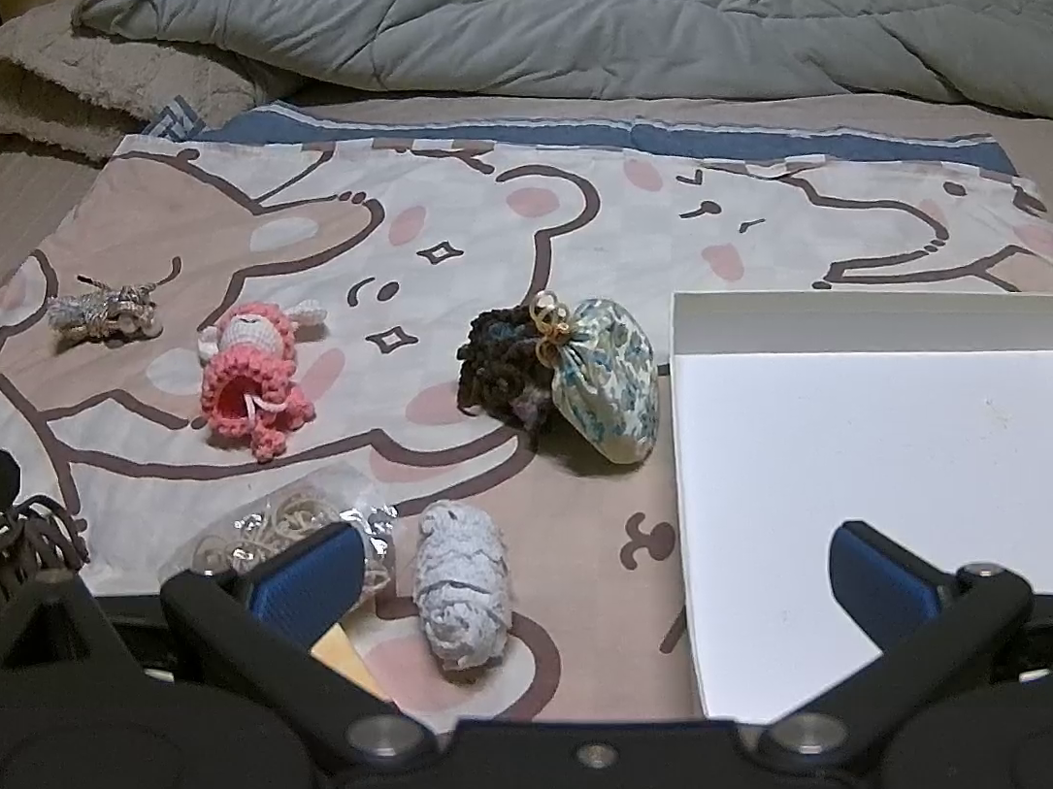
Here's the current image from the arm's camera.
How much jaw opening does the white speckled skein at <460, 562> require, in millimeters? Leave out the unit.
44
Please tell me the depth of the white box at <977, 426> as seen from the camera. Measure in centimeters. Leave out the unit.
42.2
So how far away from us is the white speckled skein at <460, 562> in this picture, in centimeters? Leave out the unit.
31.5
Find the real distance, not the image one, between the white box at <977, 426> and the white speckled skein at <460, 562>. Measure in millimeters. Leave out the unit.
328
